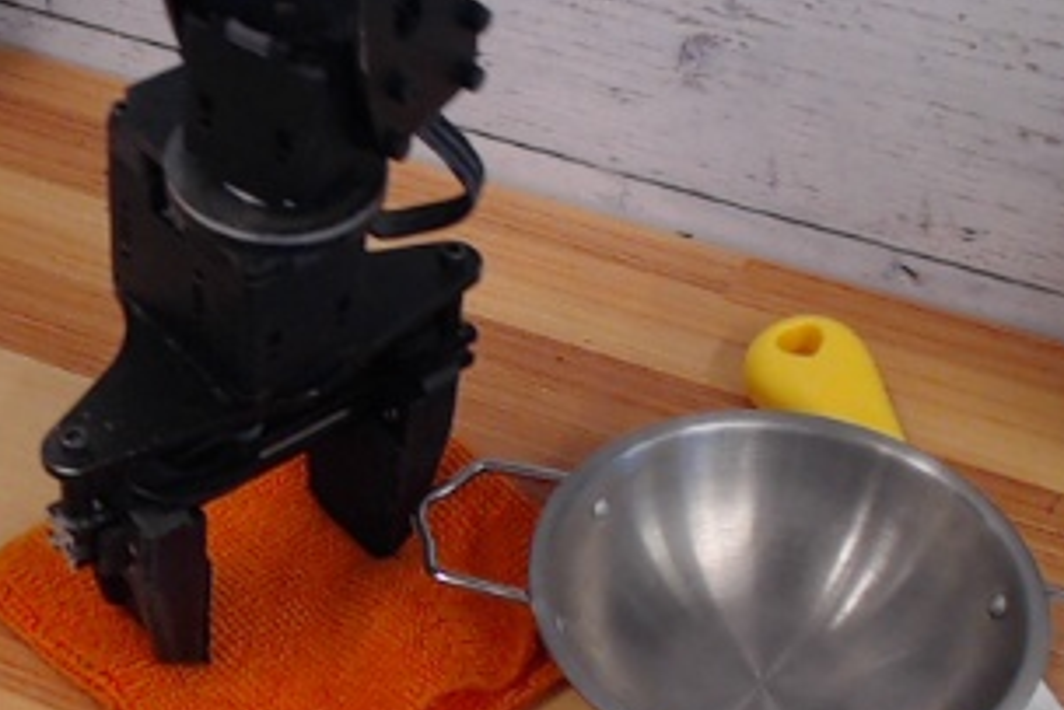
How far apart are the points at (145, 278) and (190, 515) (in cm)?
4.6
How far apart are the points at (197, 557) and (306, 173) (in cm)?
8.5
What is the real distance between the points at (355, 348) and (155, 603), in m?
0.06
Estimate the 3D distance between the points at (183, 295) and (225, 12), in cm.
6.5
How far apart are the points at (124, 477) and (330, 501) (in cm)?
8.2
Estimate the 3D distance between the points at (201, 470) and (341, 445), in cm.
5.3
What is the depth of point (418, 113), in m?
0.36
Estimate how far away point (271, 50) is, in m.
0.35
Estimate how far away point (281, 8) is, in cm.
34.9
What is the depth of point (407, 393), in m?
0.43
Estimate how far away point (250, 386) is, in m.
0.39
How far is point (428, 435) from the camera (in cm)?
43.6
